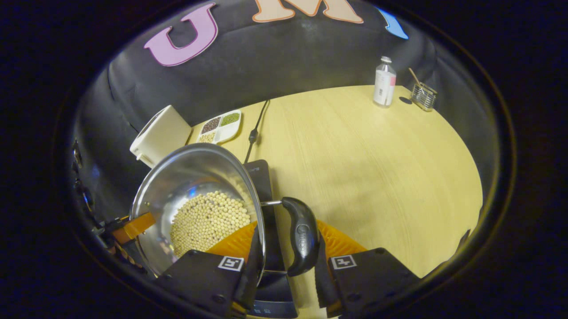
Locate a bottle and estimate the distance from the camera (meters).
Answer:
[384, 82], 0.257 meters

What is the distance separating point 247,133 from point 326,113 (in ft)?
0.754

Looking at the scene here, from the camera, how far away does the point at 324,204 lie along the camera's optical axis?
228mm

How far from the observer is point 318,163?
0.279 meters

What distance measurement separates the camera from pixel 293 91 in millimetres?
457

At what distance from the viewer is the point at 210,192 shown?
0.210 meters

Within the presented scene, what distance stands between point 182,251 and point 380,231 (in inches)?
13.23

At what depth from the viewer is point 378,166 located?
0.241 m

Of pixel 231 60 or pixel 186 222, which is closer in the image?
pixel 186 222

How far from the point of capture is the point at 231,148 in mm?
359

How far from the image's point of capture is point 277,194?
0.850 ft

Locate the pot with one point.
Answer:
[186, 173]

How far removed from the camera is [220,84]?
1.229 feet

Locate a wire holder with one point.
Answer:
(423, 95)

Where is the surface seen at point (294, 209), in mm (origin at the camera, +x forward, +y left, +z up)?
(121, -10, -48)

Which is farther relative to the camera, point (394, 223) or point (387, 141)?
point (387, 141)

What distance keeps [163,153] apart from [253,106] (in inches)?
13.89

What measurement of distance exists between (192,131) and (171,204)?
0.382 meters

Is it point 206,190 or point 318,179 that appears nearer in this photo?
point 206,190

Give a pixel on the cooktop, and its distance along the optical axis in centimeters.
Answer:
[262, 177], 22.5 centimeters

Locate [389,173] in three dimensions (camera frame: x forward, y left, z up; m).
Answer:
(0.225, -0.207, -0.024)

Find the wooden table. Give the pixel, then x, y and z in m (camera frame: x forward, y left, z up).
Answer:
(377, 168), at (0.239, -0.184, -0.013)

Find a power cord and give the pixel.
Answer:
[254, 131]
